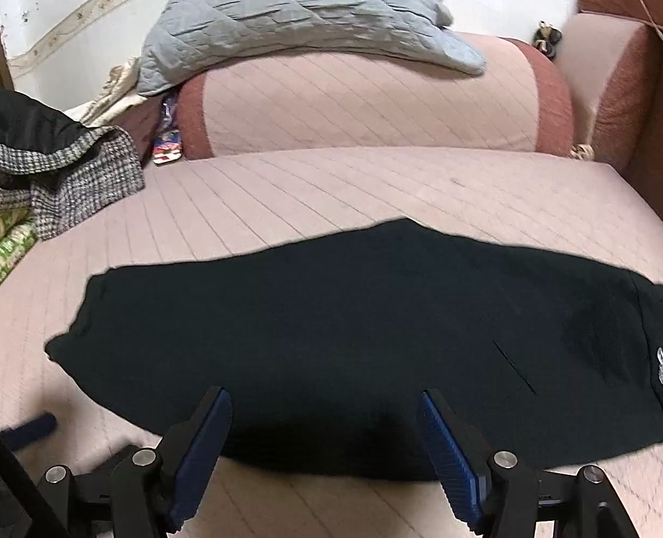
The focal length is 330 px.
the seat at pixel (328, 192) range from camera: 40.2 cm
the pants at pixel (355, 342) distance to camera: 21.2 cm
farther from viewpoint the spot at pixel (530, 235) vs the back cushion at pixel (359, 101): the back cushion at pixel (359, 101)
